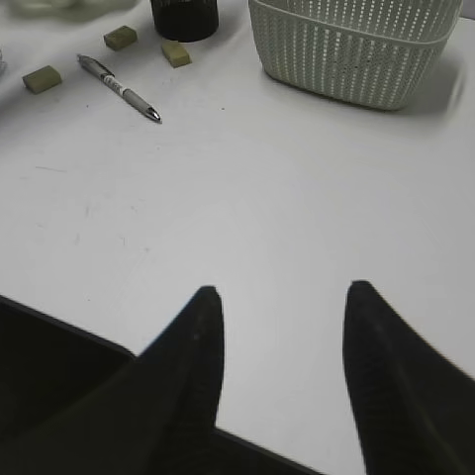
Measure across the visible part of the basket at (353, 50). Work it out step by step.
True size ~ 18.6 cm
Opposite edges: (258, 55), (439, 55)
Size in pixels = 439 - 258 = 181 px
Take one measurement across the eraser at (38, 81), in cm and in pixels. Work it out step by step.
True size ~ 3.6 cm
Opposite edges: (26, 87), (58, 72)
Size in pixels = sqrt((58 - 26)**2 + (87 - 72)**2) = 35 px
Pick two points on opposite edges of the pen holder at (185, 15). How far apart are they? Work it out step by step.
True size ~ 7.6 cm
Opposite edges: (153, 21), (218, 21)
Size in pixels = 218 - 153 = 65 px
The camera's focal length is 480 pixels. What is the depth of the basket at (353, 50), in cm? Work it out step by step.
Distance from the camera = focal length * true size / size in pixels = 480 * 18.6 / 181 = 49.3 cm
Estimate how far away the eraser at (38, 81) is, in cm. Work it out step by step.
Distance from the camera = focal length * true size / size in pixels = 480 * 3.6 / 35 = 49.4 cm
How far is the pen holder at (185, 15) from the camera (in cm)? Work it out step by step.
Distance from the camera = focal length * true size / size in pixels = 480 * 7.6 / 65 = 56.1 cm
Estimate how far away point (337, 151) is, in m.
0.478
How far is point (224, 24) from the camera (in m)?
0.609
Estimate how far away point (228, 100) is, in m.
0.520
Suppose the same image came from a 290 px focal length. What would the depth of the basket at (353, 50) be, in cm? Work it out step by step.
Distance from the camera = focal length * true size / size in pixels = 290 * 18.6 / 181 = 29.8 cm
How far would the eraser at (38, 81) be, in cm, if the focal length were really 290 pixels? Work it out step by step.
Distance from the camera = focal length * true size / size in pixels = 290 * 3.6 / 35 = 29.8 cm
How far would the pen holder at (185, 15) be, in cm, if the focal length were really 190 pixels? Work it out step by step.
Distance from the camera = focal length * true size / size in pixels = 190 * 7.6 / 65 = 22.2 cm
